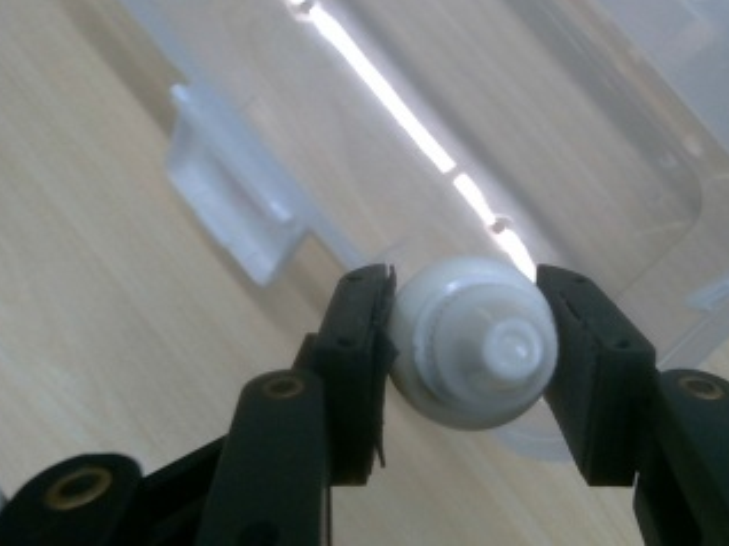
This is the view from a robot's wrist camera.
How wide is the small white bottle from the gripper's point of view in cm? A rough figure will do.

3 cm.

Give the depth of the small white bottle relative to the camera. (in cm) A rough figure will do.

8 cm.

